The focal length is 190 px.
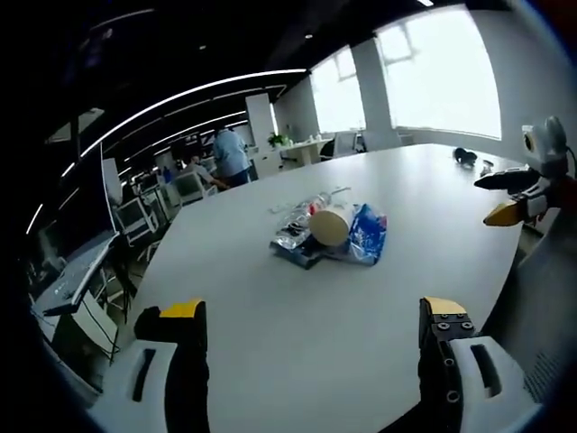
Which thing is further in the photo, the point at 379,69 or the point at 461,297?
the point at 379,69

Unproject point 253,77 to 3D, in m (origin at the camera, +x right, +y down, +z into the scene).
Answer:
(-1.309, -3.528, 3.556)

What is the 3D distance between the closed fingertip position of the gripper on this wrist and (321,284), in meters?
0.17

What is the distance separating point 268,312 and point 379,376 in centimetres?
17.8

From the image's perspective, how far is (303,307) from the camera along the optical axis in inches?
10.04

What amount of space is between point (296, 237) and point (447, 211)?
39.0 cm

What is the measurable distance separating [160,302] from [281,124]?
6563mm

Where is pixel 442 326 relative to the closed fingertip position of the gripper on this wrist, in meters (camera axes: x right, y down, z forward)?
(0.066, -0.001, -0.061)

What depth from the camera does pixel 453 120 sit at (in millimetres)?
1534

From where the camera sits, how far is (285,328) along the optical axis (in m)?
0.23

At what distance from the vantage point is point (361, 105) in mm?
2807

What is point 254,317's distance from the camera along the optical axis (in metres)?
0.25

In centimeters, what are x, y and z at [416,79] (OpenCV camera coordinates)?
(144.4, -187.8, 169.8)

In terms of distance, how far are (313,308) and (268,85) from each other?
5.68 m

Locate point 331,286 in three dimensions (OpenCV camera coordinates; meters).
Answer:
(0.037, 0.100, 0.282)

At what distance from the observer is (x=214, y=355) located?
0.19 meters

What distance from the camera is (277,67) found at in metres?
3.17

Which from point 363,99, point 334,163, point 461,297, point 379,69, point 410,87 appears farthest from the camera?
point 363,99

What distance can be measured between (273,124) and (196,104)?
2403 mm

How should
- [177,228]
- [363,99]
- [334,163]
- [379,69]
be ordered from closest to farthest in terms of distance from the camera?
[177,228] → [334,163] → [379,69] → [363,99]

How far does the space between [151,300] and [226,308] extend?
21.6 cm

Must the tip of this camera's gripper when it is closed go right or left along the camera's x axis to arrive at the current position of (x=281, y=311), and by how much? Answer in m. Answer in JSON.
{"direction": "left", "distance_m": 0.034}

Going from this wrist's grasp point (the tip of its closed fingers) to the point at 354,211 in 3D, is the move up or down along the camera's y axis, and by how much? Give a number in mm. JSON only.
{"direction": "up", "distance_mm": 70}

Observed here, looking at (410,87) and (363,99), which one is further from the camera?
(363,99)

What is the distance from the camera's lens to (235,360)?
0.603 feet

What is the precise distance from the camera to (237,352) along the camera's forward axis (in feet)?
0.64

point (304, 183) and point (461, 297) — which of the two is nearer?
point (461, 297)
